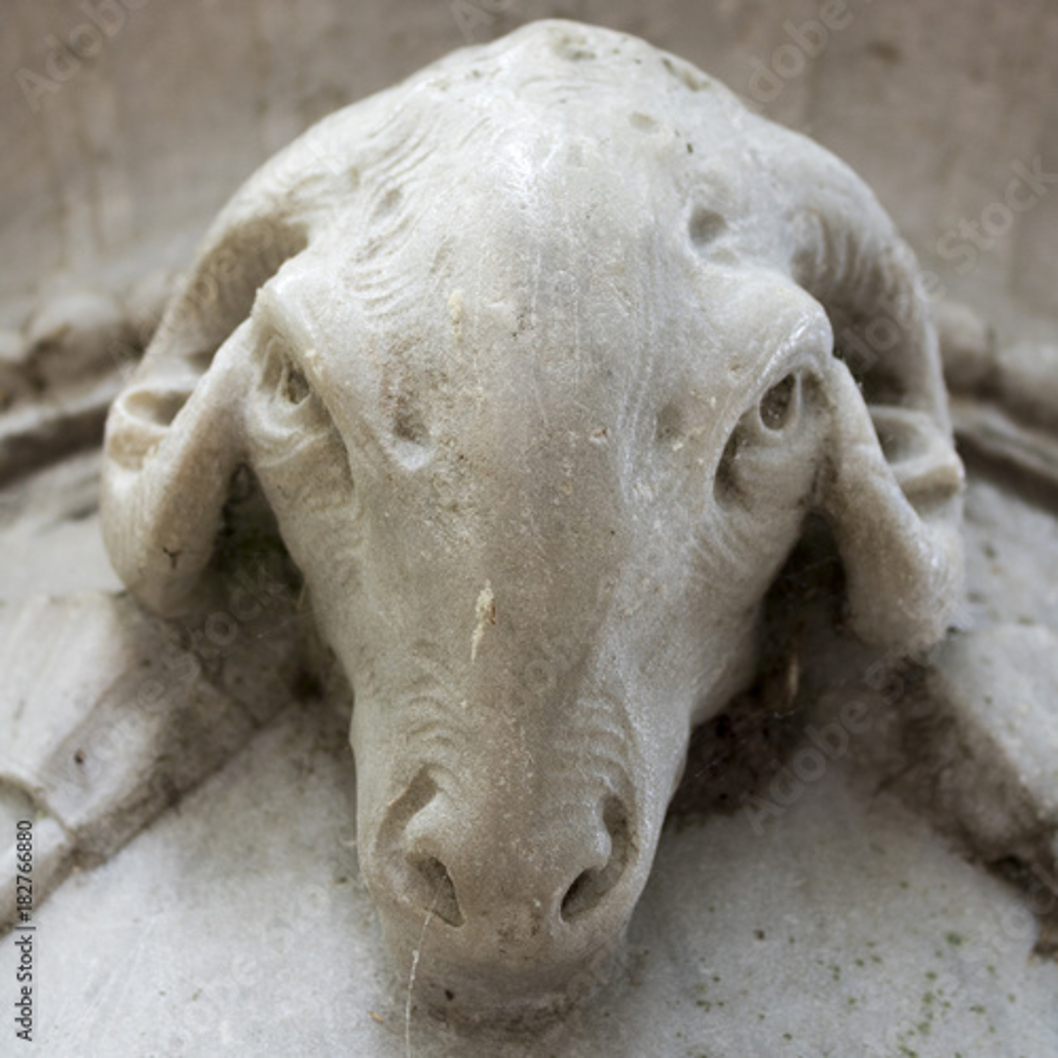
Operator: Confirm or deny: the marble ram sculpture is wider than 400 mm.
[1] No
[2] Yes
Robot: 1
